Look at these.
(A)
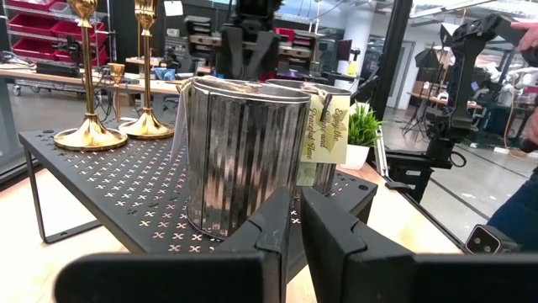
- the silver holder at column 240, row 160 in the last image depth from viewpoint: 15 centimetres
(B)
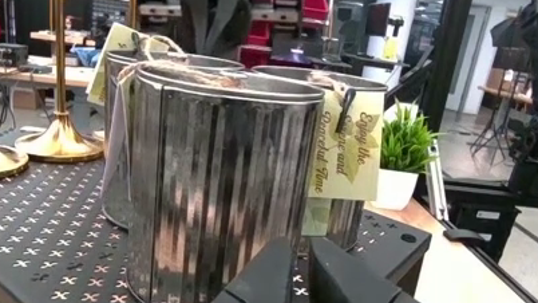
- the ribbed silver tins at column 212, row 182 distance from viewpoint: 15 centimetres
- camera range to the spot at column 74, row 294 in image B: 17 centimetres
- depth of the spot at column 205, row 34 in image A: 38 centimetres
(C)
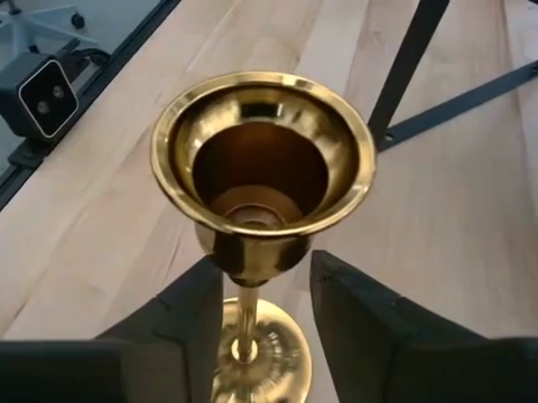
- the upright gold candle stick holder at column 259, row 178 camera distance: 8 centimetres
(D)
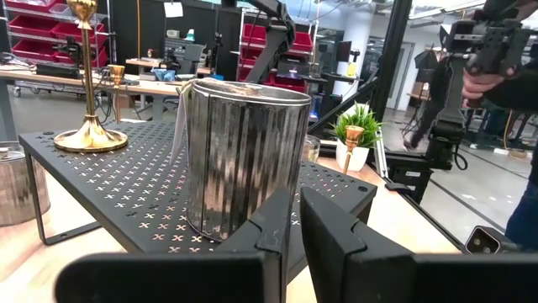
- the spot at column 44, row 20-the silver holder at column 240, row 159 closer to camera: the silver holder at column 240, row 159
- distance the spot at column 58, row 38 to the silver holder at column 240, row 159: 488 centimetres
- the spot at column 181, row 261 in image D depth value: 4 centimetres
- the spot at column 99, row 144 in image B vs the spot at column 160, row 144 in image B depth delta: 19 centimetres
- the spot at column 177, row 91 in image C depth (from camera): 30 centimetres
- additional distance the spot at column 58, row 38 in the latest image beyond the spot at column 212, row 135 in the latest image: 357 centimetres
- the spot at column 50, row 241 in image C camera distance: 22 centimetres
